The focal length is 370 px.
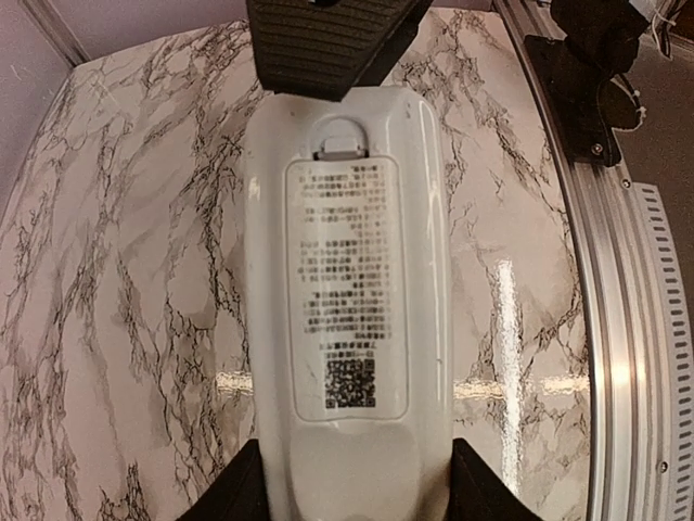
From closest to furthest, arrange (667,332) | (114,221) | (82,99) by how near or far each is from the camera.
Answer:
(667,332) → (114,221) → (82,99)

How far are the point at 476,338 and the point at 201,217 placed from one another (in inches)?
10.34

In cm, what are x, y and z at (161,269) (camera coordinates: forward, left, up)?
(30.6, 17.7, -0.1)

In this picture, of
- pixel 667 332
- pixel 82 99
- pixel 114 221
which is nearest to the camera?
pixel 667 332

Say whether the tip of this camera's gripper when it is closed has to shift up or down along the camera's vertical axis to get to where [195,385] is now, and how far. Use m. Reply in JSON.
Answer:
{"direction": "down", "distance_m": 0.043}

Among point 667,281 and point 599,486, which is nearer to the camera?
point 599,486

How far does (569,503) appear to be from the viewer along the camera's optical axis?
0.709 ft

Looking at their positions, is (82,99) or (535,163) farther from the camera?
(82,99)

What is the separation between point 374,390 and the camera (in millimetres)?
73

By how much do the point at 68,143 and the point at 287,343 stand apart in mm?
524

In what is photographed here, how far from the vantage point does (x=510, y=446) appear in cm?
23.8

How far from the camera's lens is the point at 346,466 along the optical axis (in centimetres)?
7.2

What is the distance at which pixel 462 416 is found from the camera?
249 millimetres

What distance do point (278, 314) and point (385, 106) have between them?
0.05 metres

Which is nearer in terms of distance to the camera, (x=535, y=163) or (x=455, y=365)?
(x=455, y=365)

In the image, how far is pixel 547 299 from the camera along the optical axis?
0.894 ft

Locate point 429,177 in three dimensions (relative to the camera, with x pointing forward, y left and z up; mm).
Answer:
(78, -17, 20)

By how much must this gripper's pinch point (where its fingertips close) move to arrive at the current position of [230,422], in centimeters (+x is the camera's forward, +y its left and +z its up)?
(16.6, 9.8, -6.8)

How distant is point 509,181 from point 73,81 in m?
0.67

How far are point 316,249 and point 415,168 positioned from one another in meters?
0.03

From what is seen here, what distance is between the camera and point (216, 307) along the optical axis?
29.1 cm

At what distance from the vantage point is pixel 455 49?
14.71 inches

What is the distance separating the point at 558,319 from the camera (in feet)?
0.87

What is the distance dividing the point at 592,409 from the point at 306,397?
0.910 ft

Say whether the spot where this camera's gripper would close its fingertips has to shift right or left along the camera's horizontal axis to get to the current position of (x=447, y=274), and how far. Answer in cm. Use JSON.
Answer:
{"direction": "right", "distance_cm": 1.9}

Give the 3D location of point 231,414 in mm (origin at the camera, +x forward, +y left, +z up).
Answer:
(262, 96, -114)

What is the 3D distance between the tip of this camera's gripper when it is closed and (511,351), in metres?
0.21
